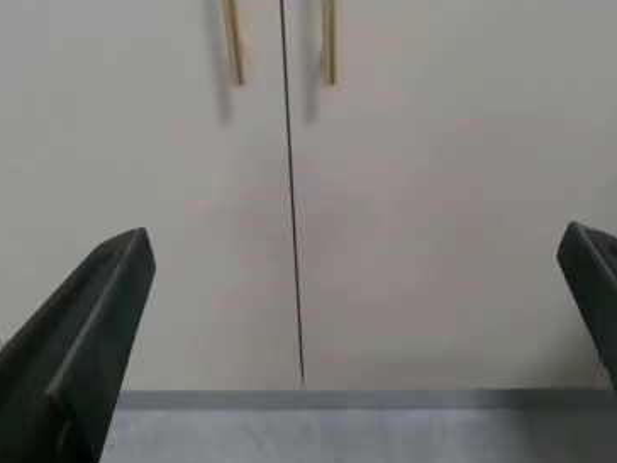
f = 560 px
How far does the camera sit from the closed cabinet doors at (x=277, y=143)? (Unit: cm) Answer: That's 54.5 cm.
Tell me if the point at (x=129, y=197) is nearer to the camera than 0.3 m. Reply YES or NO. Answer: NO.
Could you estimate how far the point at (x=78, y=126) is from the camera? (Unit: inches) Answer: Maybe 21.2 in.
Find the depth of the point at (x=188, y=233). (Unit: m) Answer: I'd say 0.607 m.
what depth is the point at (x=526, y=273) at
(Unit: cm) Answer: It's 63.3 cm away.
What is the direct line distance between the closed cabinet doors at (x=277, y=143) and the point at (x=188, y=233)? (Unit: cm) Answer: About 14.6 cm.
